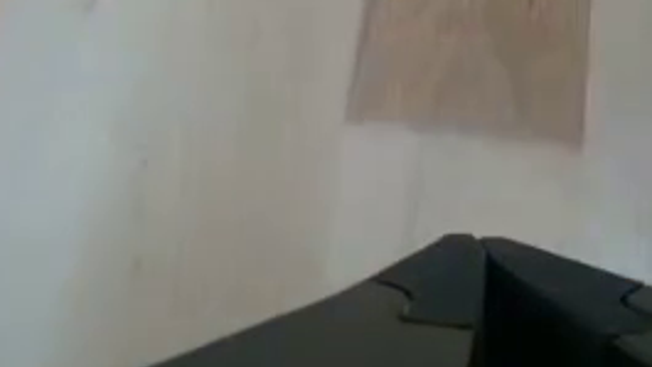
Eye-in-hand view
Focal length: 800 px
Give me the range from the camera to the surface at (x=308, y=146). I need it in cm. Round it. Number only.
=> 15
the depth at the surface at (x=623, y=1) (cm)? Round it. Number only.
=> 16
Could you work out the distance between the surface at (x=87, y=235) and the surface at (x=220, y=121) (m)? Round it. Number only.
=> 0.03
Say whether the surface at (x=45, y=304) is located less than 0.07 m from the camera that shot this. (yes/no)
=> No
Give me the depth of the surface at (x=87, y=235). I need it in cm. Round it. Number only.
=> 15
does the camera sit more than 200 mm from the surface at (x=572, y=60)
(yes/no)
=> No
